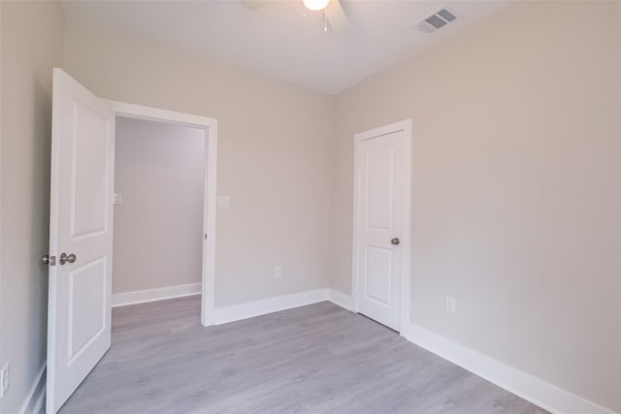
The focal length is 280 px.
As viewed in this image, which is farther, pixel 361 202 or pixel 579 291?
pixel 361 202

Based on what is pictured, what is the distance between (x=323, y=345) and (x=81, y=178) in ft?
7.44

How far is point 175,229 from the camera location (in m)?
3.85

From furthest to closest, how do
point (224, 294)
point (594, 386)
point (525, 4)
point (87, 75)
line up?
point (224, 294) > point (87, 75) > point (525, 4) > point (594, 386)

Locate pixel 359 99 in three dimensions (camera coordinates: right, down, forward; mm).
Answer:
(576, -1267, 3350)

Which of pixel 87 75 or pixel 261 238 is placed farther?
pixel 261 238

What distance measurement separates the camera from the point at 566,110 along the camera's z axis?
177 cm

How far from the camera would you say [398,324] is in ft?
9.20

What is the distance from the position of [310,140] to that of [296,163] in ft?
1.21

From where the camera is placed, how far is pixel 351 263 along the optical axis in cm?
345

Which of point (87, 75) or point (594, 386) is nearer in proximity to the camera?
point (594, 386)

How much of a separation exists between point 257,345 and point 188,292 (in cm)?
185

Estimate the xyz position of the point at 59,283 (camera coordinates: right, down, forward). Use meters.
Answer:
(-1.47, 0.45, 1.67)

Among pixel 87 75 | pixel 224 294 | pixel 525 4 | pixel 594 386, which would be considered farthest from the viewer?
pixel 224 294

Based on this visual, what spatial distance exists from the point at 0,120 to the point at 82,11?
1.44 m

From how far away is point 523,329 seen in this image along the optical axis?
1.94 m

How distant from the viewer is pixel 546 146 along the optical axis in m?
1.85

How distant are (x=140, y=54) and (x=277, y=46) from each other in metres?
1.23

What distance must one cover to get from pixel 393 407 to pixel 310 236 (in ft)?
6.93

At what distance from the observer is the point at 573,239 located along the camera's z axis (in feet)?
5.67

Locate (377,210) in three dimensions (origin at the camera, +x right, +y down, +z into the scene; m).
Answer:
(0.73, 0.04, 3.09)

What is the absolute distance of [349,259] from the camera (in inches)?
137

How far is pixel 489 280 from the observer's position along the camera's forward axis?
213 centimetres
